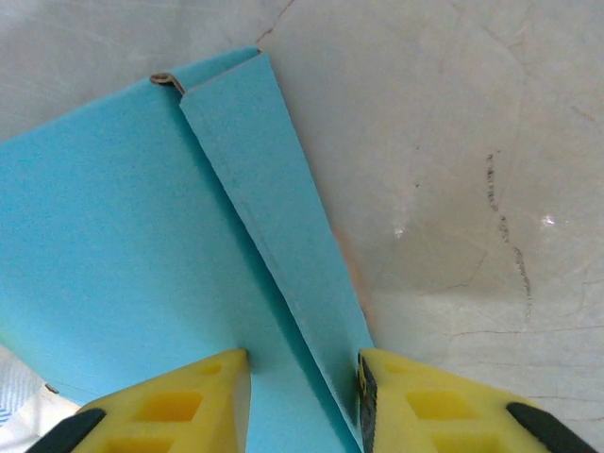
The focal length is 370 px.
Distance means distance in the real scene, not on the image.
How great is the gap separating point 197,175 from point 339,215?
0.036 meters

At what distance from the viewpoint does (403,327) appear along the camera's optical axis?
107 millimetres

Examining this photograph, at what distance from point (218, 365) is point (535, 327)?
0.247ft

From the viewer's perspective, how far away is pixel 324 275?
0.317 ft

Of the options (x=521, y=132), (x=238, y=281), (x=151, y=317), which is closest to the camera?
(x=521, y=132)

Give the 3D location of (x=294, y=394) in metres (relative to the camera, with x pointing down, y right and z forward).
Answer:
(0.045, -0.001, 0.100)

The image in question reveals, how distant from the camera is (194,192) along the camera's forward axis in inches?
2.96

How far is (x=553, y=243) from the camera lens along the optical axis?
7.4cm

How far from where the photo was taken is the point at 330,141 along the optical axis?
0.264ft

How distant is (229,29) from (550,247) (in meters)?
0.079

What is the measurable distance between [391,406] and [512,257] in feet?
0.138

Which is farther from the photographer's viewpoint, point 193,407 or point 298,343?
point 298,343

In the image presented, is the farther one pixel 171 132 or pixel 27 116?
pixel 27 116

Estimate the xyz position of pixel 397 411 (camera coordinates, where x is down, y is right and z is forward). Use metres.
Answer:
(0.031, 0.017, 0.062)

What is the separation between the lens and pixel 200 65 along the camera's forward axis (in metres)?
0.069

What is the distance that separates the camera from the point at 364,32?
0.065 m

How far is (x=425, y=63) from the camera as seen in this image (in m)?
0.064
